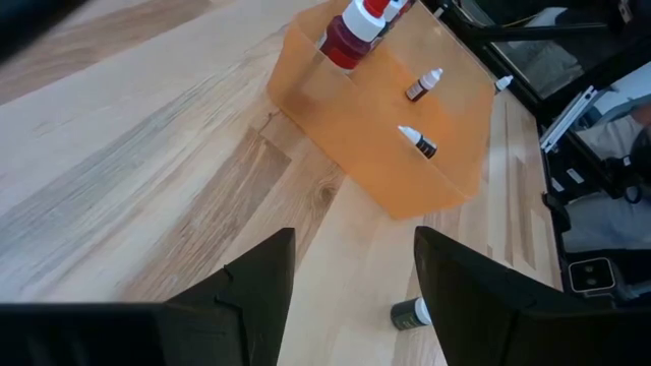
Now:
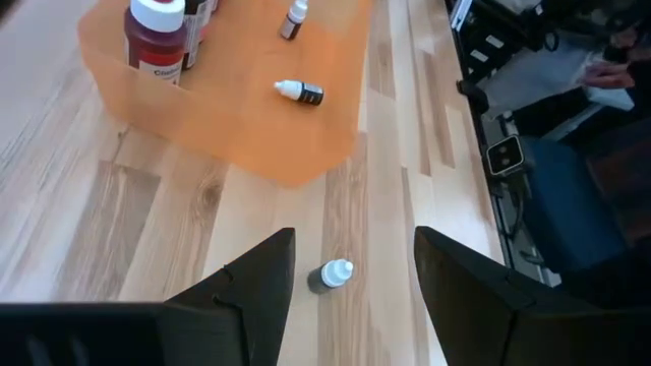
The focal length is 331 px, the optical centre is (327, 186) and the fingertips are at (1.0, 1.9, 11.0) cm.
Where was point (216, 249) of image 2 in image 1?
[317, 241]
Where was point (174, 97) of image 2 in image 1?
[341, 89]
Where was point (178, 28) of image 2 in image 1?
[369, 41]
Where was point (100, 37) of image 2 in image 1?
[309, 27]
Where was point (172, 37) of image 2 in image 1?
[361, 46]
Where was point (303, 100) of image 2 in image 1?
[420, 147]
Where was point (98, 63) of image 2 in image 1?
[297, 44]
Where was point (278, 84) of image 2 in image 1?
[401, 128]
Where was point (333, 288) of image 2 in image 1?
[416, 327]
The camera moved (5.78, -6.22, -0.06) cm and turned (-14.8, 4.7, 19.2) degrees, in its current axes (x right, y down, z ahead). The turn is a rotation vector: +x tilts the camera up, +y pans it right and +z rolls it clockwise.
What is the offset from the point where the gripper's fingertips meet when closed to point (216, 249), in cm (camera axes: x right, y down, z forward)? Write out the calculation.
In image 1: (317, 241)
Lens distortion: small
Corrected for the turn = (317, 241) rotated by (14.8, -4.7, -19.2) degrees = (295, 161)
Shift in y = 161 − 249 = -88 px
Pixels from centre = 161 − 186 = -25 px
Depth = (focal length × move down − pixels from centre × move ahead) ÷ shift = (331 × (-6.22) − (-25) × (-0.06)) ÷ (-88) = (-2058.82 − 1.5) ÷ (-88) = -2060.32 ÷ (-88) = 23.4 cm
Right of the camera = (x − centre x) × depth ÷ focal length = (216 − 327) × 23.4 ÷ 331 = -7.8 cm
Down from the camera = (y − centre y) × depth ÷ focal length = (249 − 186) × 23.4 ÷ 331 = 4.5 cm
From the fingertips = (right, down, depth) − fingertips = (-7.8, 4.5, 23.4) − (1.0, 1.9, 11.0) = (-8.8, 2.6, 12.4) cm
Between the fingers? no
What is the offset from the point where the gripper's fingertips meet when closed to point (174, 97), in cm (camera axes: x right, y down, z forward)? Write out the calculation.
In image 1: (341, 89)
Lens distortion: small
Corrected for the turn = (341, 89) rotated by (14.8, -4.7, -19.2) degrees = (262, -7)
Shift in y = -7 − 97 = -104 px
Pixels from centre = -7 − 186 = -193 px
Depth = (focal length × move down − pixels from centre × move ahead) ÷ shift = (331 × (-6.22) − (-193) × (-0.06)) ÷ (-104) = (-2058.82 − 11.58) ÷ (-104) = -2070.4 ÷ (-104) = 19.9 cm
Right of the camera = (x − centre x) × depth ÷ focal length = (174 − 327) × 19.9 ÷ 331 = -9.2 cm
Down from the camera = (y − centre y) × depth ÷ focal length = (97 − 186) × 19.9 ÷ 331 = -5.4 cm
From the fingertips = (right, down, depth) − fingertips = (-9.2, -5.4, 19.9) − (1.0, 1.9, 11.0) = (-10.2, -7.3, 8.9) cm
Between the fingers? no
